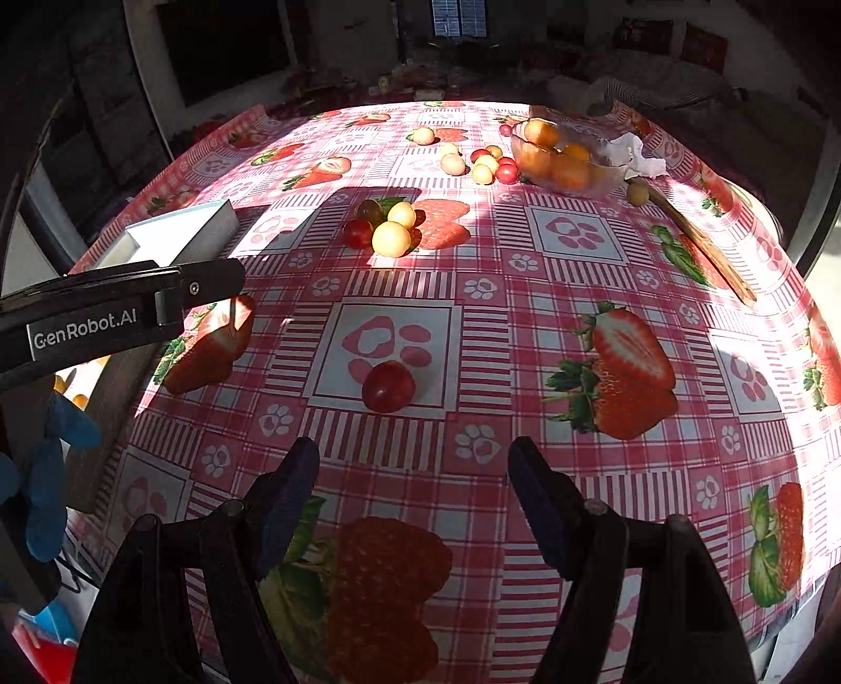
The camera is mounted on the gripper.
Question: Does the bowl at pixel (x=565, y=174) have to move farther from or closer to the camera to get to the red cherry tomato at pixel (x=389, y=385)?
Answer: closer

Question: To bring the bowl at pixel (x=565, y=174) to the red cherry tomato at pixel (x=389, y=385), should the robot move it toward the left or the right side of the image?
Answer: left

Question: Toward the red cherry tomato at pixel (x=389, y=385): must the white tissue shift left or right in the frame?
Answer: left

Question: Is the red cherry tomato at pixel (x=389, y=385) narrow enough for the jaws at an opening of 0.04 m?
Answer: yep

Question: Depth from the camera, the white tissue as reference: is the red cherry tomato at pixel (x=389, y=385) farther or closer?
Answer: closer

